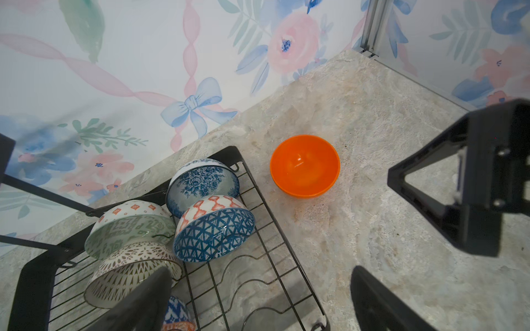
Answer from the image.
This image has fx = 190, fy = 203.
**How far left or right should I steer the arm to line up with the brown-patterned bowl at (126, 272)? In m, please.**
left 0.209 m

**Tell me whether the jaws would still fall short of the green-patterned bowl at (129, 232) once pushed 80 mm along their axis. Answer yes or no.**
yes

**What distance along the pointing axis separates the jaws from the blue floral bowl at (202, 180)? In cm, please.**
24.4 cm

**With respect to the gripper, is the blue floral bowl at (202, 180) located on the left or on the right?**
left

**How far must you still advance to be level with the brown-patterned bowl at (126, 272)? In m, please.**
0.135 m

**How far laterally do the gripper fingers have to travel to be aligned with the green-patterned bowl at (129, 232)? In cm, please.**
left 18.7 cm

